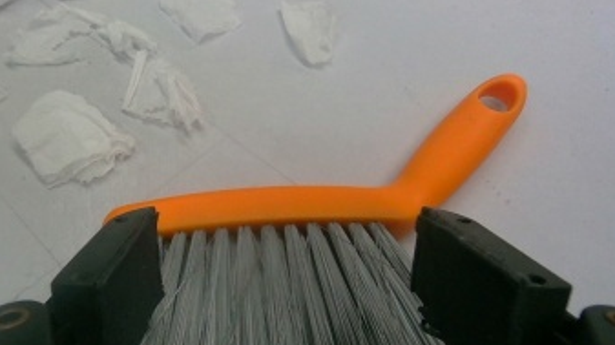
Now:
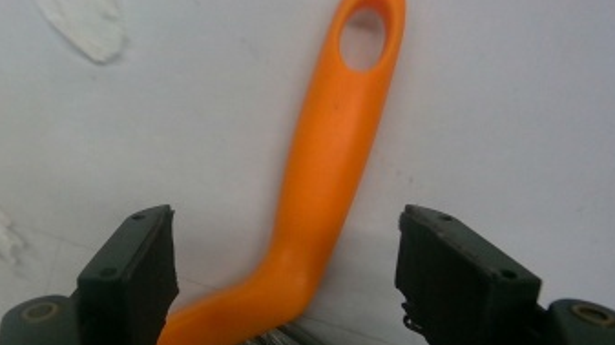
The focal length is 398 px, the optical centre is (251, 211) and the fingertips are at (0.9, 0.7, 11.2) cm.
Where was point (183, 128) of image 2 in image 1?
[347, 113]
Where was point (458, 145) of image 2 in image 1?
[549, 194]
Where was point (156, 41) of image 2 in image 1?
[348, 69]
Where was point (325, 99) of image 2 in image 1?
[463, 114]
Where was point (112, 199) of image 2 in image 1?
[278, 129]
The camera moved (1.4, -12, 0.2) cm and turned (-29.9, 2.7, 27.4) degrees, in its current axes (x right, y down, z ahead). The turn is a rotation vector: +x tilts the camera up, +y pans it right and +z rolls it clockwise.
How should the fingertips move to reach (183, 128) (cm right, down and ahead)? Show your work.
Same point in image 1: (347, 113)
Lens distortion: small
With the camera's turn undone = (347, 113) rotated by (29.9, -2.7, -27.4) degrees = (222, -206)
Parallax in y = -206 − 128 = -334 px
Pixels from centre = -206 − 211 = -417 px
Depth = (focal length × move down − pixels from centre × move ahead) ÷ parallax = (398 × (-12) − (-417) × 0.2) ÷ (-334) = (-4776 − (-83.4)) ÷ (-334) = -4692.6 ÷ (-334) = 14.0 cm
Right of the camera = (x − centre x) × depth ÷ focal length = (183 − 251) × 14.0 ÷ 398 = -2.4 cm
Down from the camera = (y − centre y) × depth ÷ focal length = (128 − 211) × 14.0 ÷ 398 = -2.9 cm
From the fingertips = (right, down, depth) − fingertips = (-2.4, -2.9, 14.0) − (0.9, 0.7, 11.2) = (-3.3, -3.6, 2.8) cm
Would the fingertips close on that exact spot? no
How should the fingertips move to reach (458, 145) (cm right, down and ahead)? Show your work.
Same point in image 1: (549, 194)
Lens distortion: small
With the camera's turn undone = (549, 194) rotated by (29.9, -2.7, -27.4) degrees = (495, -211)
Parallax in y = -211 − 145 = -356 px
Pixels from centre = -211 − 211 = -422 px
Depth = (focal length × move down − pixels from centre × move ahead) ÷ parallax = (398 × (-12) − (-422) × 0.2) ÷ (-356) = (-4776 − (-84.4)) ÷ (-356) = -4691.6 ÷ (-356) = 13.2 cm
Right of the camera = (x − centre x) × depth ÷ focal length = (458 − 251) × 13.2 ÷ 398 = 6.9 cm
Down from the camera = (y − centre y) × depth ÷ focal length = (145 − 211) × 13.2 ÷ 398 = -2.2 cm
From the fingertips = (right, down, depth) − fingertips = (6.9, -2.2, 13.2) − (0.9, 0.7, 11.2) = (6.0, -2.9, 2.0) cm
Would the fingertips close on that exact spot? no
